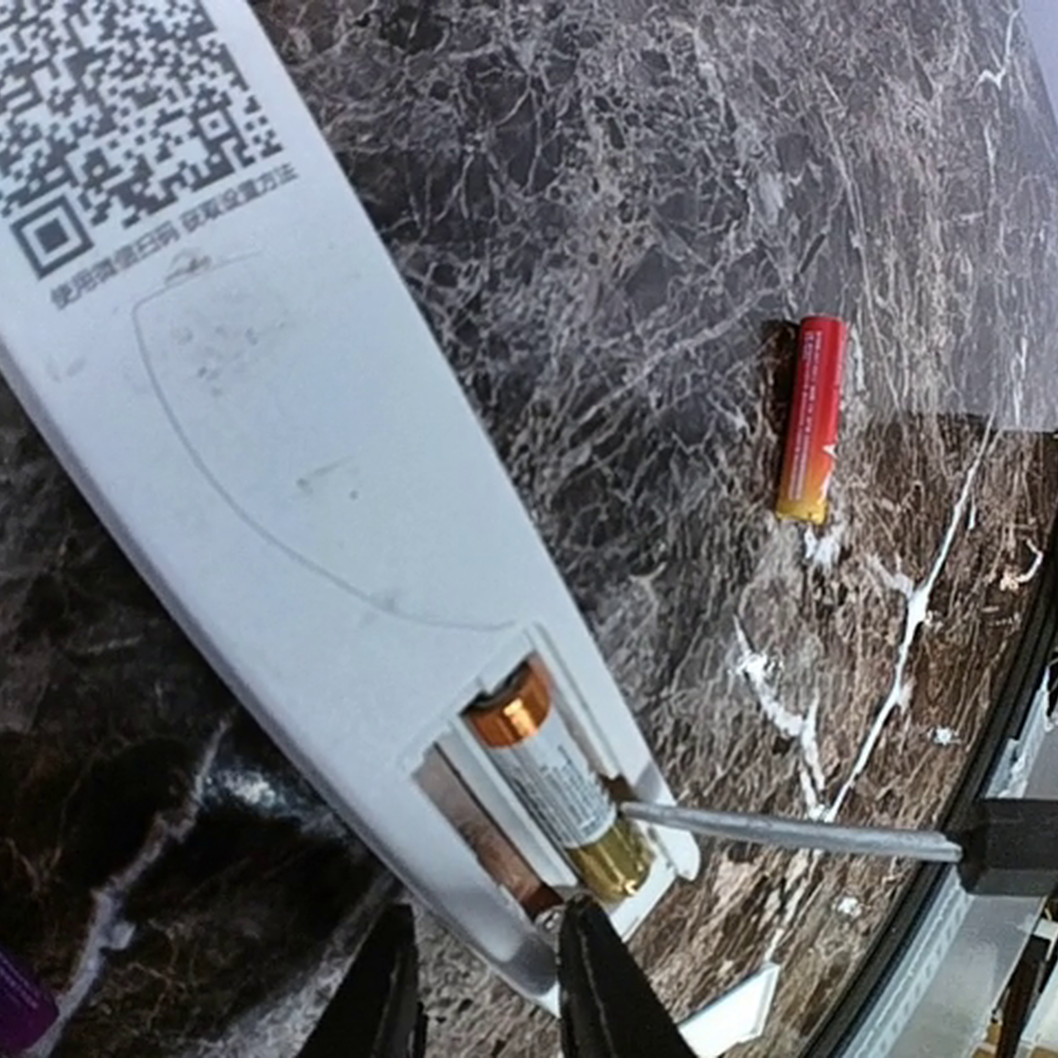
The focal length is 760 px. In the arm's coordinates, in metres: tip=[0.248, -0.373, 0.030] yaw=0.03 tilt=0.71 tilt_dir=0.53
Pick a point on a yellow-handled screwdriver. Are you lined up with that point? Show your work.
Yellow-handled screwdriver: pixel (1010, 847)
Where the gripper would land if lowered straight down: (493, 932)
Gap right in the image: about 0.040 m
Gap up in the image: about 0.016 m
Image right, in the arm's axes = (cos(yaw), sin(yaw)) = (cos(0.03), sin(0.03)) = (1.000, 0.030)
Image up, in the arm's axes = (-sin(yaw), cos(yaw)) = (-0.030, 1.000)
Move = gap right * image right + gap up * image up = 0.040 * (1.000, 0.030) + 0.016 * (-0.030, 1.000) = (0.040, 0.017) m
Goal = tip + move = (0.248, -0.373) + (0.040, 0.017) = (0.288, -0.356) m
Distance to move = sqrt(0.040^2 + 0.017^2) = 0.043 m
Lined up (within 0.02 m)? 0.043 >= 0.02, so no
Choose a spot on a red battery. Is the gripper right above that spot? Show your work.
Red battery: pixel (810, 461)
Where the gripper would land if lowered straight down: (493, 932)
Gap right in the image: about 0.084 m
Gap up in the image: about 0.062 m
Image right, in the arm's axes = (cos(yaw), sin(yaw)) = (cos(0.03), sin(0.03)) = (1.000, 0.030)
Image up, in the arm's axes = (-sin(yaw), cos(yaw)) = (-0.030, 1.000)
Move = gap right * image right + gap up * image up = 0.084 * (1.000, 0.030) + 0.062 * (-0.030, 1.000) = (0.082, 0.065) m
Goal = tip + move = (0.248, -0.373) + (0.082, 0.065) = (0.330, -0.308) m
Distance to move = sqrt(0.082^2 + 0.065^2) = 0.105 m
Lined up (within 0.02 m)? 0.105 >= 0.02, so no
